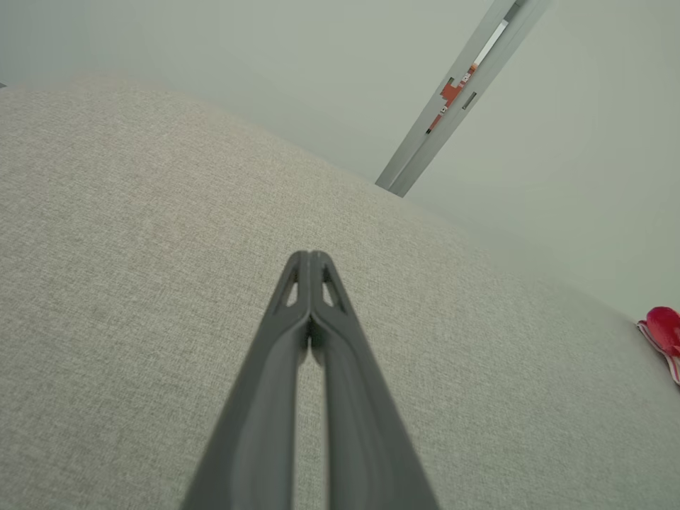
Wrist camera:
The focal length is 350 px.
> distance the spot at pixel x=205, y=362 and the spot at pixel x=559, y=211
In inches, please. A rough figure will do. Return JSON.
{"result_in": 34}
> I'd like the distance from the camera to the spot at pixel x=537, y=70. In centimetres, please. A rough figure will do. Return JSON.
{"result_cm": 65}
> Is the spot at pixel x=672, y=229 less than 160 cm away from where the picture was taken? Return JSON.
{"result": true}
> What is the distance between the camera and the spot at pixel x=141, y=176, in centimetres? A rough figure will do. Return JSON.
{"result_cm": 25}
